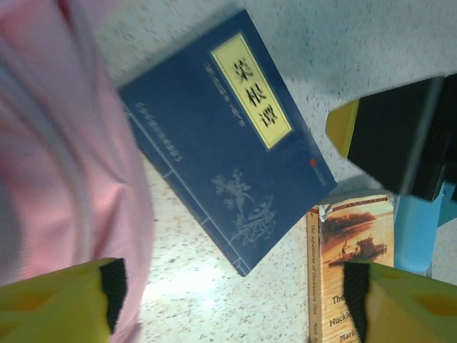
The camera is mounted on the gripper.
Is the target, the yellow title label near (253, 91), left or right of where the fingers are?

Right

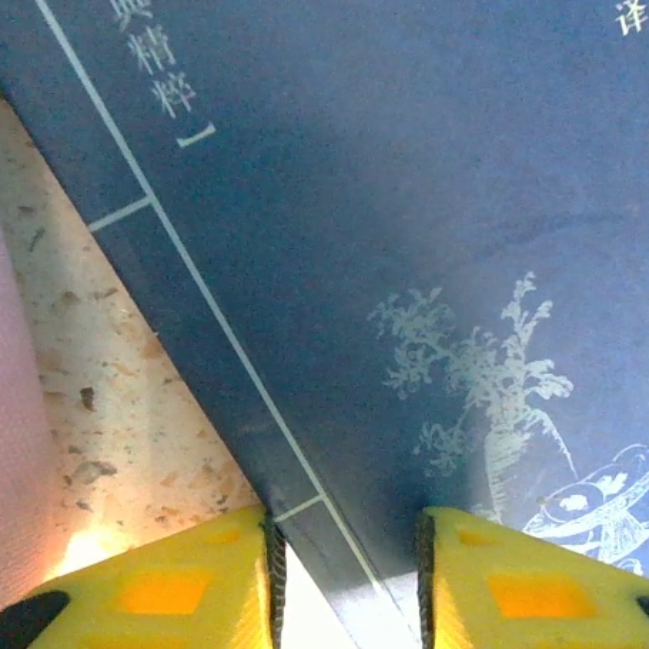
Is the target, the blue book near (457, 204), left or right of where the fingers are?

Right

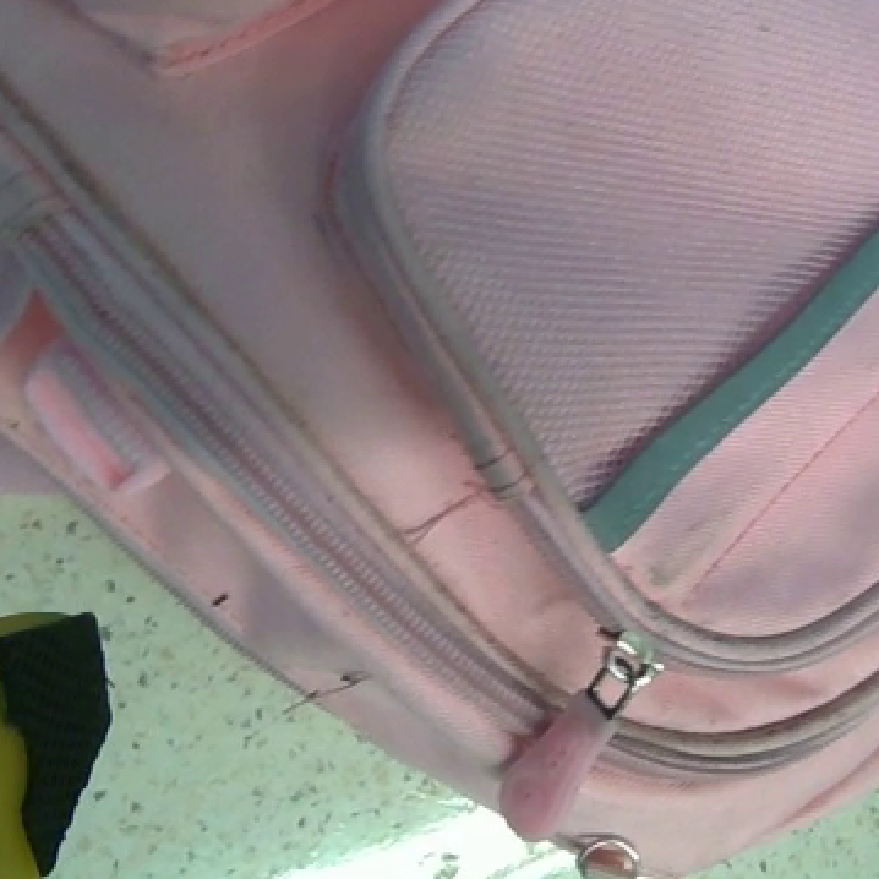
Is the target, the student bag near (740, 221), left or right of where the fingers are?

Right

